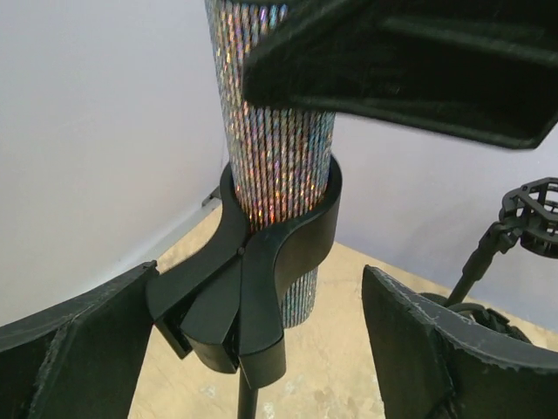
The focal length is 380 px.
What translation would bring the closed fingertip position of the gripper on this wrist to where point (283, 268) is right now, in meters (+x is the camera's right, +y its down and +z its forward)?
(0.009, -0.003, -0.007)

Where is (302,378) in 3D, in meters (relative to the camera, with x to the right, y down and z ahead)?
(0.027, 0.200, 0.440)

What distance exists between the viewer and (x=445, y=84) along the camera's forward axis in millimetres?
93

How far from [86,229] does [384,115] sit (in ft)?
1.443

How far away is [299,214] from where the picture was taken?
0.141m

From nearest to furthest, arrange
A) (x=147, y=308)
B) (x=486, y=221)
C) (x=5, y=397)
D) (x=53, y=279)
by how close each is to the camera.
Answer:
1. (x=5, y=397)
2. (x=147, y=308)
3. (x=53, y=279)
4. (x=486, y=221)

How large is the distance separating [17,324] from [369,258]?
59.9 cm

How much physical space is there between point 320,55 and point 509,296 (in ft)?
2.121

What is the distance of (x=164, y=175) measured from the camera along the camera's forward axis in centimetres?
56.0

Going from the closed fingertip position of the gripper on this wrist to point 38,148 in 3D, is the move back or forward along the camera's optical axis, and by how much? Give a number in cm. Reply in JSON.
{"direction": "forward", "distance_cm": 19.9}

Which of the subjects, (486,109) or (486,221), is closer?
(486,109)

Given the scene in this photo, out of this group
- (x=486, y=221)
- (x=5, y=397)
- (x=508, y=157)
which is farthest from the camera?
(x=486, y=221)

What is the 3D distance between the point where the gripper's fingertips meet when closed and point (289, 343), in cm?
36.0

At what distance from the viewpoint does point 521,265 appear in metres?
0.570

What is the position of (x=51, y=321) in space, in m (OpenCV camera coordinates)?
(-0.052, 0.026, 0.085)

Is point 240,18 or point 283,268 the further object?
point 283,268

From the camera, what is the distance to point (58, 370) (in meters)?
0.079

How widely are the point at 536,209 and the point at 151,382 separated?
1.540 feet

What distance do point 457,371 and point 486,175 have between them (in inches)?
20.96

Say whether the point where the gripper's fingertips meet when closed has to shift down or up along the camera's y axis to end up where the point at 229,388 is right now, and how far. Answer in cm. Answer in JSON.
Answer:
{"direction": "down", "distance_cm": 17.5}

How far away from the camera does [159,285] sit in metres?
0.130

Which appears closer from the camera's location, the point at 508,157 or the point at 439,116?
the point at 439,116

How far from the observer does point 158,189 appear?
55.8 centimetres

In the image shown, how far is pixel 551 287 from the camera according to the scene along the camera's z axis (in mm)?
565

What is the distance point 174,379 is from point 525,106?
0.426 m

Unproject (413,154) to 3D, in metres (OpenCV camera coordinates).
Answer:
(0.202, -0.083, 0.559)

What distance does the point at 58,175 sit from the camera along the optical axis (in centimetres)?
38.0
